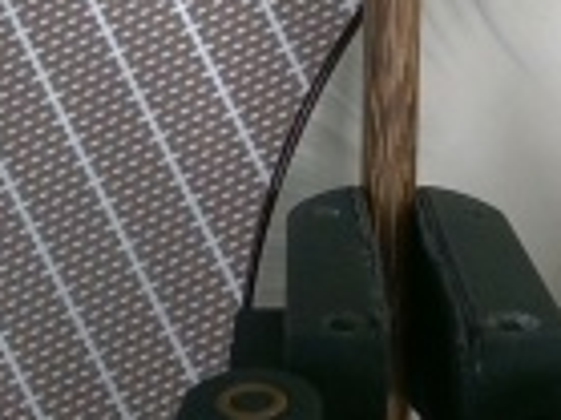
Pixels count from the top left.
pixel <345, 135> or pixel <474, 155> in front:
Pixel <345, 135>.
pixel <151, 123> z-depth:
14.7 cm.
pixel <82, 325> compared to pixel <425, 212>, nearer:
Pixel <425, 212>.
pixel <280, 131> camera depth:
14.7 cm.
